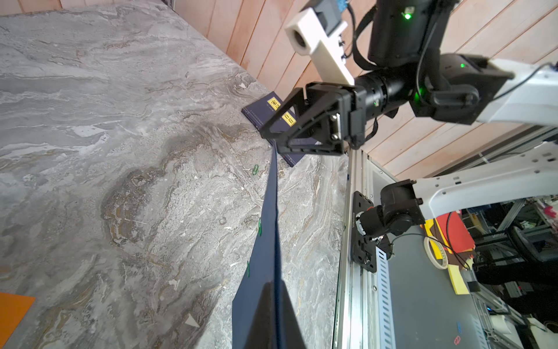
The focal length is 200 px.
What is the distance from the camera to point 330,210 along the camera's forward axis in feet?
1.530

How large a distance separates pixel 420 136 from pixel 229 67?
0.610m

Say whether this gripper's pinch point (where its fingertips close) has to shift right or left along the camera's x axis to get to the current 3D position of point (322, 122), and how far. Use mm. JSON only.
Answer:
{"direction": "right", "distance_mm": 53}

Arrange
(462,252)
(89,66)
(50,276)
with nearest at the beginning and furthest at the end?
1. (50,276)
2. (89,66)
3. (462,252)

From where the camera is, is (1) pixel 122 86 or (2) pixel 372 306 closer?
(1) pixel 122 86

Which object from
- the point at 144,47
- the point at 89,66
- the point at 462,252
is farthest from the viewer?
the point at 462,252

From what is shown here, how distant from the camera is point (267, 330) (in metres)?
0.065

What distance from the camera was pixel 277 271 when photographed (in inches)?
3.63

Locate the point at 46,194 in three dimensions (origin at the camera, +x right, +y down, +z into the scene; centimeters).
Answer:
(-27.1, 1.7, 23.2)

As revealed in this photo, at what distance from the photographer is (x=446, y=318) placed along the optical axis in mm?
481

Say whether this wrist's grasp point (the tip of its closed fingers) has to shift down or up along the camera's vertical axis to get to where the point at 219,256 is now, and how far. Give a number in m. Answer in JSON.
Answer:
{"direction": "down", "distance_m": 0.059}

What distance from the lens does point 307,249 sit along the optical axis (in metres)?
0.378

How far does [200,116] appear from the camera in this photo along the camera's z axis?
0.407 m

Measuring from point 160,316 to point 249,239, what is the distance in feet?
0.478

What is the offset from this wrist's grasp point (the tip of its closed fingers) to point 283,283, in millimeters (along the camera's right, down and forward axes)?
(4, -6, -6)

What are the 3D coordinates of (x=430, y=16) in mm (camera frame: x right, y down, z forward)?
(154, -149, 192)

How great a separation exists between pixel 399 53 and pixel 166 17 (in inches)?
22.96

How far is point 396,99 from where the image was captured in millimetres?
239

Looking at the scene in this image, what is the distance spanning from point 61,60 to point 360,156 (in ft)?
2.436

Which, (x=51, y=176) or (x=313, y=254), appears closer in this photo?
(x=51, y=176)

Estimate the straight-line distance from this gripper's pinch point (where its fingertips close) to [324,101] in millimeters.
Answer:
175

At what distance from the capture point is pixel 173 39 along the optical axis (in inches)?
18.95

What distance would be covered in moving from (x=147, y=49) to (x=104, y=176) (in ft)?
0.998

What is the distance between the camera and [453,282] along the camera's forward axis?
0.561 m

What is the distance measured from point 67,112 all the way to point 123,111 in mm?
68

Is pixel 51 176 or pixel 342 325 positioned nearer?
pixel 51 176

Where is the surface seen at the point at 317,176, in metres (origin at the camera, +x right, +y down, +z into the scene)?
(0.112, -0.005, 0.504)
